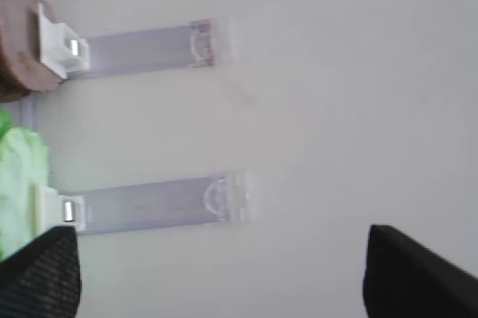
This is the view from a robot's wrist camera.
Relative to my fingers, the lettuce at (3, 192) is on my left.
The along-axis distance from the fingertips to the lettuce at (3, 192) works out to 0.124 m.
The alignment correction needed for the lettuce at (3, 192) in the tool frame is 0.121 m to the left and 0.040 m down.
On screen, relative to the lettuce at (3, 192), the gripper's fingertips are lower.
